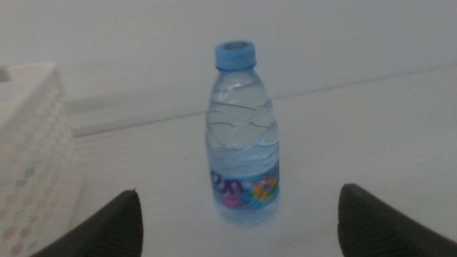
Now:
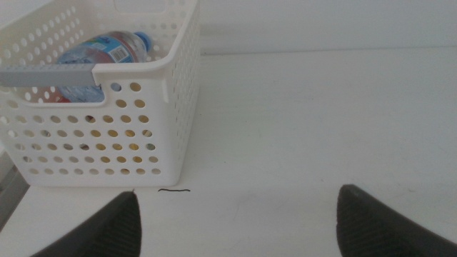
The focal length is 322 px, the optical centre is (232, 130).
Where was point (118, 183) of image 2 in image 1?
out of view
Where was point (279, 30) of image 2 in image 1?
[191, 91]
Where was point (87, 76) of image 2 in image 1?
out of view
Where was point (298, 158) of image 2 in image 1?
out of view
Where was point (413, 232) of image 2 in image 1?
on the gripper
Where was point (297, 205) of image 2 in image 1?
out of view
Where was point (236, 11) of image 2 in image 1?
[134, 77]
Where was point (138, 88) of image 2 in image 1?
out of view
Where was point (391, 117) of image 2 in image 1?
[332, 192]
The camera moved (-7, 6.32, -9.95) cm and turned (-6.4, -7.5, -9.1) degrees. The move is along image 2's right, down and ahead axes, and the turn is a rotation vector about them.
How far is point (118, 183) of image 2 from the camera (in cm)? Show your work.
In image 1: out of view, so can't triangulate
Depth ≈ 32.8 cm
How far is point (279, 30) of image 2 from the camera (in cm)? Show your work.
In image 1: (191, 91)
Lens distortion: small
With the camera's turn undone = (191, 91) rotated by (6.4, 7.5, 9.1) degrees = (242, 52)
Shift in x = 242 − 279 = -37 px
Pixels from centre = 242 − 232 = 10 px
Depth = (focal length × move right − pixels from centre × move ahead) / shift = (322 × (-7) − 10 × (-9.95)) / (-37) = (-2254 − (-99.5)) / (-37) = -2154.5 / (-37) = 58.2 cm
